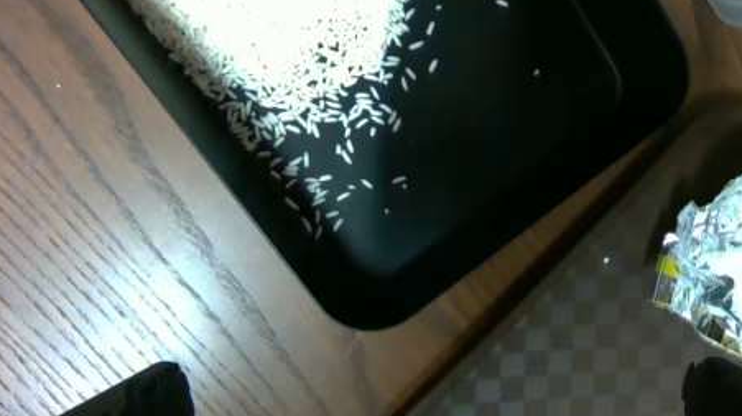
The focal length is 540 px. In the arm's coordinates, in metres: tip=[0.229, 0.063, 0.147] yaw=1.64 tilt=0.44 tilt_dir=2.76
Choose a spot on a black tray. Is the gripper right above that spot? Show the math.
Black tray: pixel (514, 134)
Spot straight below the gripper: (365, 250)
Offset right in the picture ~ 0.070 m
Offset up in the picture ~ 0.055 m
Picture right, in the arm's axes = (cos(yaw), sin(yaw)) = (cos(1.64), sin(1.64)) = (-0.069, 0.998)
Picture up, in the arm's axes = (-sin(yaw), cos(yaw)) = (-0.998, -0.069)
Move = offset right * picture right + offset up * picture up = 0.070 * (-0.069, 0.998) + 0.055 * (-0.998, -0.069) = (-0.060, 0.066) m
Target = tip + move = (0.229, 0.063) + (-0.060, 0.066) = (0.169, 0.129) m
Distance to move = sqrt((-0.060)**2 + 0.066**2) = 0.089 m
Lined up (within 0.02 m)? 0.089 >= 0.02, so no
